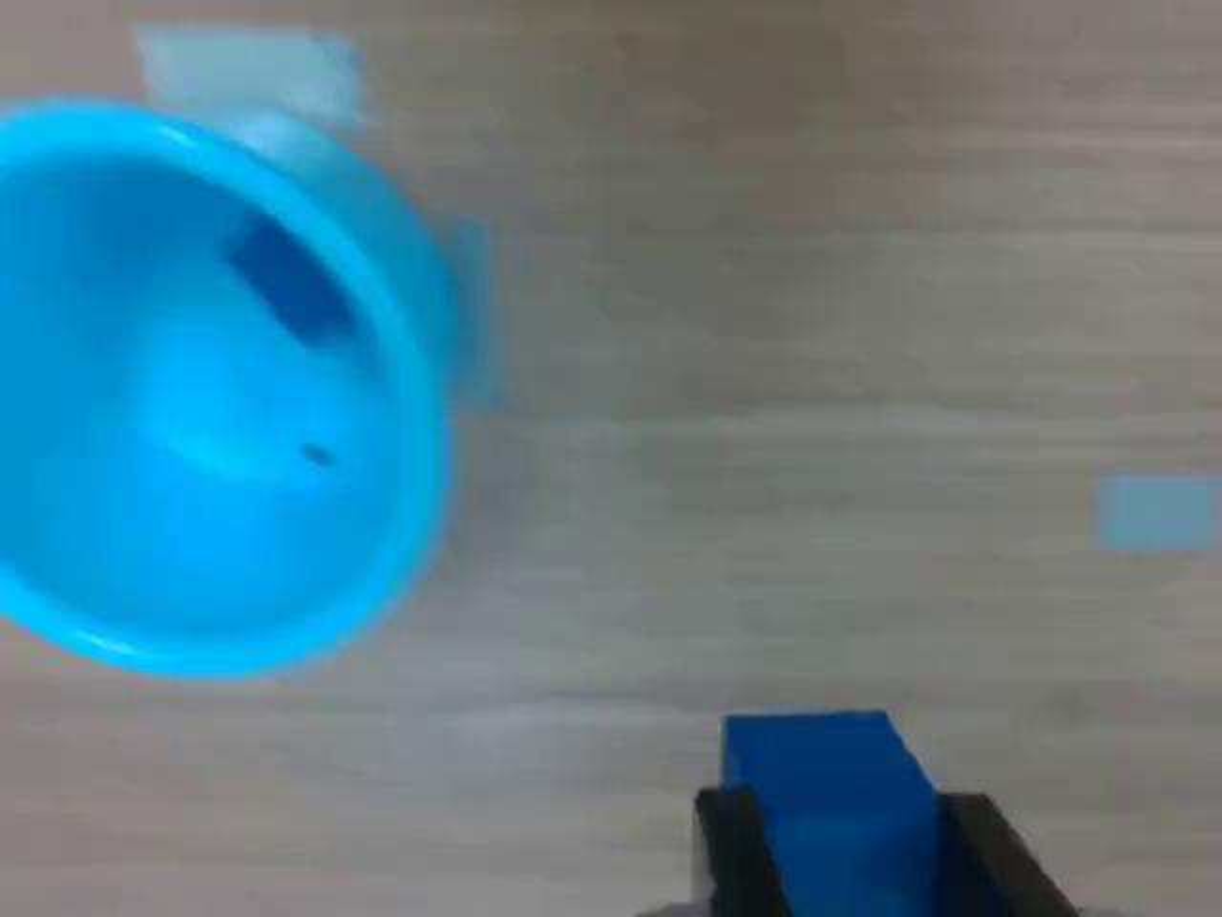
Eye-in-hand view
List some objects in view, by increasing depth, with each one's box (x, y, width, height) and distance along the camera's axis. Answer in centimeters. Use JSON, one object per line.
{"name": "light blue tape", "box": [134, 23, 235, 107], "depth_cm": 24.5}
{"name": "blue plastic bowl", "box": [0, 101, 454, 575], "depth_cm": 26.6}
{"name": "light blue tape", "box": [1096, 474, 126, 78], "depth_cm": 27.8}

